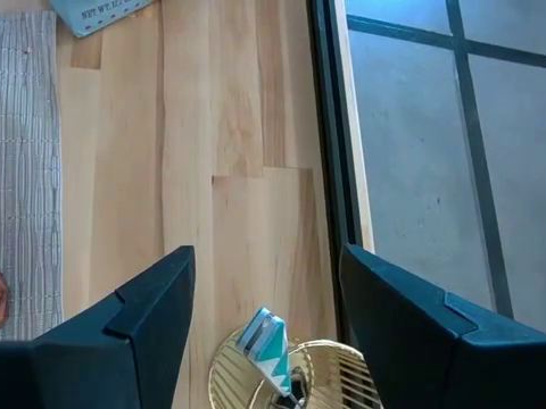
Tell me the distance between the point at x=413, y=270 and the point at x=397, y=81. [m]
around 0.73 m

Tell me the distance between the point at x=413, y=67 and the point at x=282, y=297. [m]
around 1.50 m

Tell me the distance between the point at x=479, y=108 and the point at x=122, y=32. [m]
around 1.64 m

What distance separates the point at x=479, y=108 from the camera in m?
around 1.59 m

